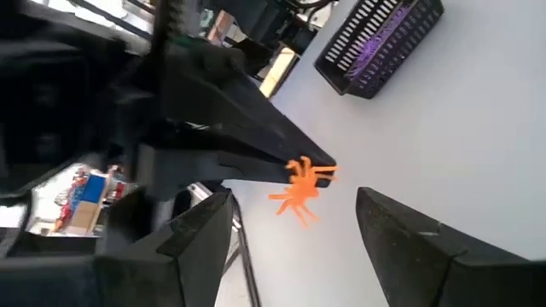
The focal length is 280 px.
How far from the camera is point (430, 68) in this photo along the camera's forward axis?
317 mm

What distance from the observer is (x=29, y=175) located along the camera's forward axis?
0.102 metres

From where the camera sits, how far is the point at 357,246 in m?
0.318

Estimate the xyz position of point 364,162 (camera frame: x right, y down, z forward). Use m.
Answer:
(0.118, 0.010, 0.352)

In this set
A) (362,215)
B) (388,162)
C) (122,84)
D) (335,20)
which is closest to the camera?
(362,215)

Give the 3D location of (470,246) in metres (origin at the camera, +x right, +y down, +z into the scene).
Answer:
(0.044, 0.020, 0.060)

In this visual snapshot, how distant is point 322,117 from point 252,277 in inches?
11.60

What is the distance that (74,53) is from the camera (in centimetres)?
9.3

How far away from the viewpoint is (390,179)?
1.025 feet

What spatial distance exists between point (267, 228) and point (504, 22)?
408 millimetres

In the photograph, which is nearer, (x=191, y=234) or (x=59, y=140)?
(x=191, y=234)

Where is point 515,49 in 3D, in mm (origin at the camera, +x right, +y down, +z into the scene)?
(223, -96, 250)

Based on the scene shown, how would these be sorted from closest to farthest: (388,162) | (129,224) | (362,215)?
(362,215) < (129,224) < (388,162)

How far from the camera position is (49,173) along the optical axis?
0.106 metres

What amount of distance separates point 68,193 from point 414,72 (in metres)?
3.775

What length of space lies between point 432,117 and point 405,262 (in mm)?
270

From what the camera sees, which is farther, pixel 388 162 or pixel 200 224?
pixel 388 162

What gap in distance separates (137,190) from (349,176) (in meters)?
0.275

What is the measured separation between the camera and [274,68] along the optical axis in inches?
25.09

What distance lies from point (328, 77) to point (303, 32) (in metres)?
0.178

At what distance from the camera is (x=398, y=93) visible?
1.120 ft

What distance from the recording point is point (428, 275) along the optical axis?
64mm

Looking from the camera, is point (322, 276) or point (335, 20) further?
point (335, 20)
